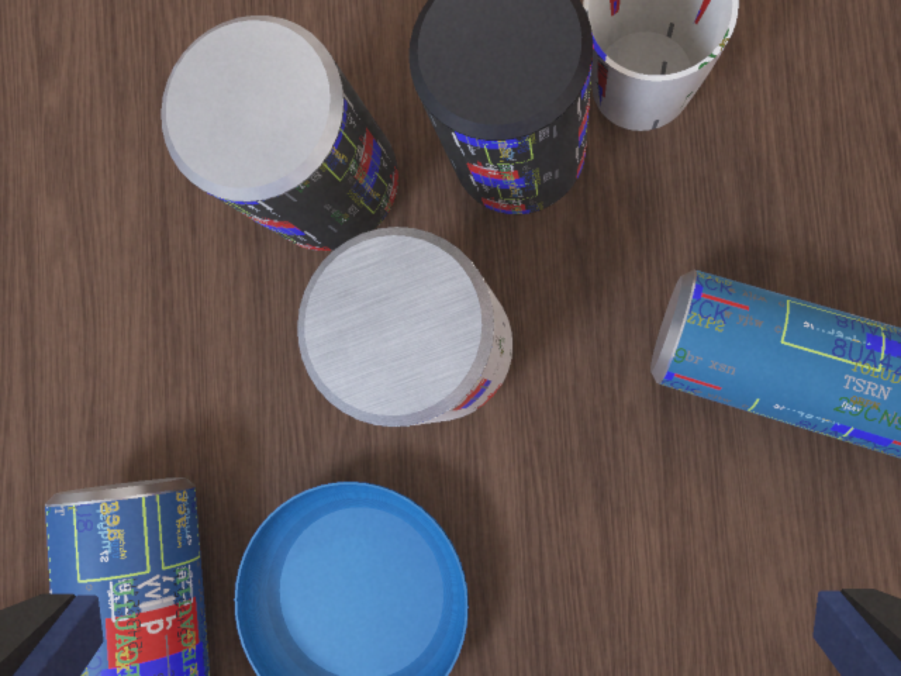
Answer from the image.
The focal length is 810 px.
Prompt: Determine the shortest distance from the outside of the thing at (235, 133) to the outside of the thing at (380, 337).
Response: 3 cm

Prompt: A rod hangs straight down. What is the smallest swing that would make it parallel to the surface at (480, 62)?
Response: 90°

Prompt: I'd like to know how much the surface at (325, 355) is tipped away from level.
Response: 0°

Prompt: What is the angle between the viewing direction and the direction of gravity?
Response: 9°

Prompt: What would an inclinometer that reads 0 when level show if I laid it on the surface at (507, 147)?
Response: 90°

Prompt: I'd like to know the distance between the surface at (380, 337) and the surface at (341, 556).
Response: 15 cm

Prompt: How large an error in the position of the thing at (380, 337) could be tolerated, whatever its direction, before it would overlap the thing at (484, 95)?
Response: 4 cm

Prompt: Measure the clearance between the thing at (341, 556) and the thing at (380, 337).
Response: 3 cm

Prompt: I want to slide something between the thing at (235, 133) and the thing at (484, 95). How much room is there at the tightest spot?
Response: 3 cm

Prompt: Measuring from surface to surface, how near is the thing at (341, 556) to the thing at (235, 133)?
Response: 11 cm

